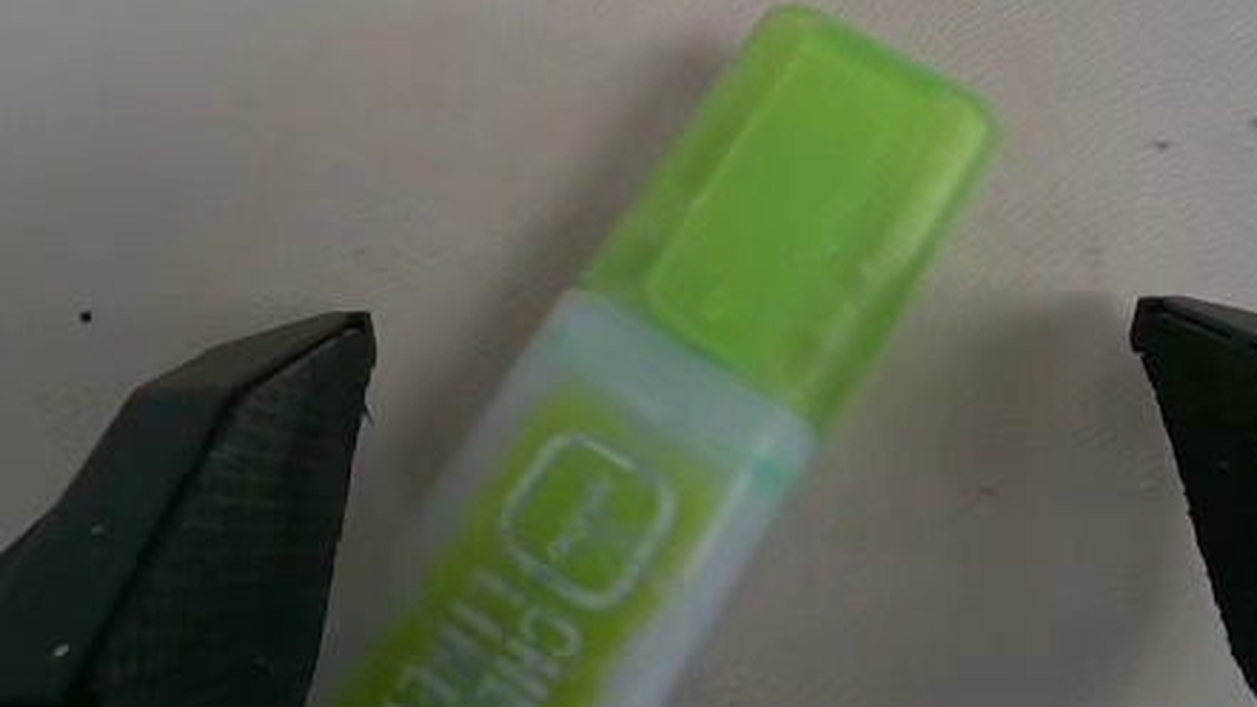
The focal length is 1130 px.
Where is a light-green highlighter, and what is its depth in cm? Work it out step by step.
Position in the image: (645, 468)
Endpoints: (474, 432), (731, 585)
Span in pixels = sqrt((731 - 474)^2 + (585 - 432)^2) = 299 px
Actual span: about 2.3 cm
Distance from the camera = focal length * actual span / span in pixels = 1130 * 2.3 / 299 = 8.7 cm
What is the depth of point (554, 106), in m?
0.11
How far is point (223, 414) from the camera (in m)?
0.07
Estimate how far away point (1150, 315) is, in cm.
9.1
